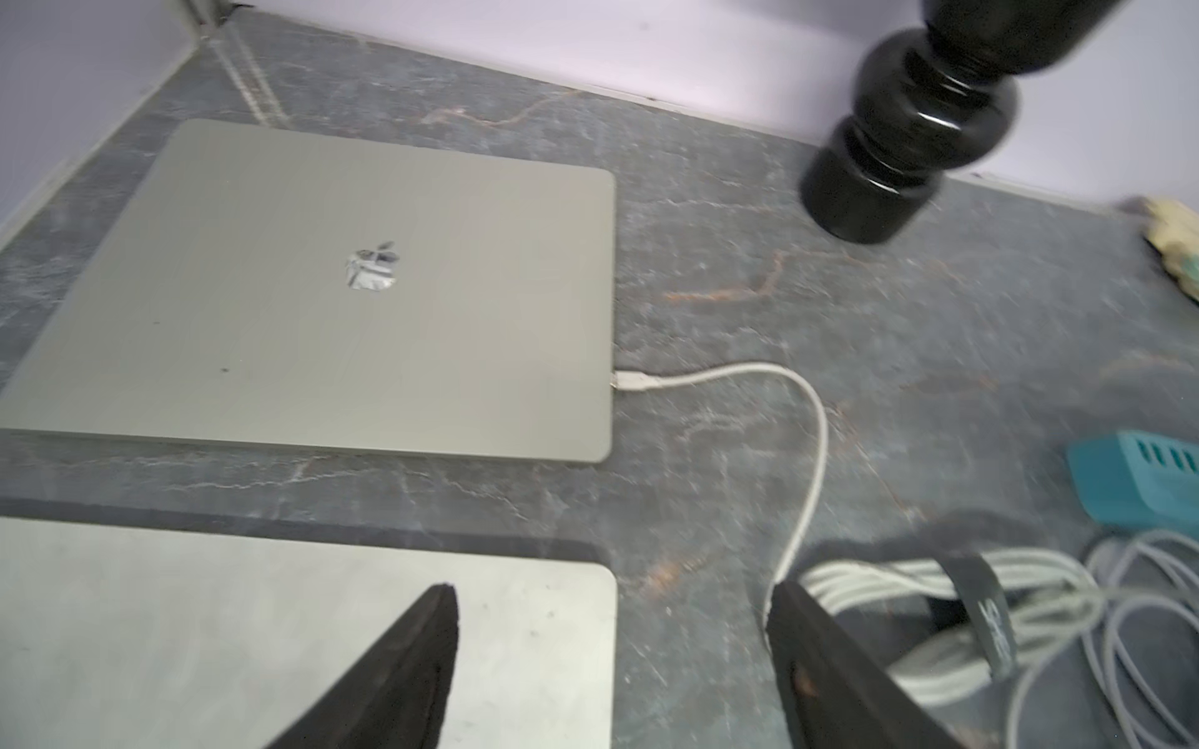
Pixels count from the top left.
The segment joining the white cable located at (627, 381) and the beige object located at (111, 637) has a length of 0.256 meters.
